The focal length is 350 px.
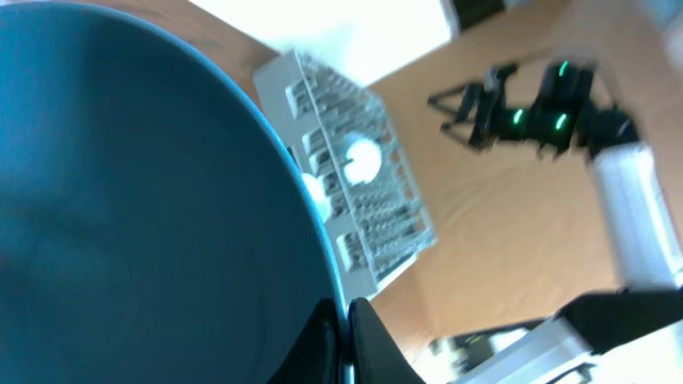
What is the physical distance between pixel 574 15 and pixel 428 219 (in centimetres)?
66.5

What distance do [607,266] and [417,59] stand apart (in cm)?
77.0

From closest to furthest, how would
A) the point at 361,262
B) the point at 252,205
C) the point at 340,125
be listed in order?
the point at 252,205
the point at 361,262
the point at 340,125

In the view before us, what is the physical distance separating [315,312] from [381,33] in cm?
92.2

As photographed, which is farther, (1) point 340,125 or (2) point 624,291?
(1) point 340,125

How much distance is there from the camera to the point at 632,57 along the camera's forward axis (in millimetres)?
853

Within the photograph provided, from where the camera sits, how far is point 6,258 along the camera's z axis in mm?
136

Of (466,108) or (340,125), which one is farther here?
(340,125)

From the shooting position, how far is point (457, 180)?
1020 mm

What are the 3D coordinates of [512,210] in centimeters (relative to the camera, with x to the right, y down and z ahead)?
(46.7, 5.1, 95.9)

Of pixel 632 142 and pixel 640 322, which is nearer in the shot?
pixel 640 322

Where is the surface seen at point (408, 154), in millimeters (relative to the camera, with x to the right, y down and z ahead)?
(197, -118, 1075)

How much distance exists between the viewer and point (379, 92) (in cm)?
111.4

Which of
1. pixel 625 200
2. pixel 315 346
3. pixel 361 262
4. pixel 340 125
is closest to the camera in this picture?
pixel 315 346

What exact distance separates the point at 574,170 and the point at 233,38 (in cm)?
88.0

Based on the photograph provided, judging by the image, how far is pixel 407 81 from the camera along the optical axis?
1.080 meters

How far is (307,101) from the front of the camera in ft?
2.013

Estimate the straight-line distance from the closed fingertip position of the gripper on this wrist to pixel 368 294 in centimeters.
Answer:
49.9

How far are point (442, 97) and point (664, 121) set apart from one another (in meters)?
0.654

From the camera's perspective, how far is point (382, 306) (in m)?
0.786

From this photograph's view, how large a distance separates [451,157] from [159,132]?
3.219ft

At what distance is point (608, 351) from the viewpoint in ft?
1.362

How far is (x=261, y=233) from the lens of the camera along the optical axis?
0.121 meters

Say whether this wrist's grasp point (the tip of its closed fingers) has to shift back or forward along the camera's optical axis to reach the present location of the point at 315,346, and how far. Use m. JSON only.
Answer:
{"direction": "back", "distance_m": 0.029}

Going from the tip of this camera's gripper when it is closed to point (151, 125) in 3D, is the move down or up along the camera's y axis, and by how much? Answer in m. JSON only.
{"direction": "up", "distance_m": 0.059}

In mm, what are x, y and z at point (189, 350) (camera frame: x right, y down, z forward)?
(-60, 62, 134)

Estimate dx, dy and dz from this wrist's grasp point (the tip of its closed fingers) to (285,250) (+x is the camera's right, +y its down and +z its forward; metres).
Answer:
(-0.019, -0.014, 0.021)
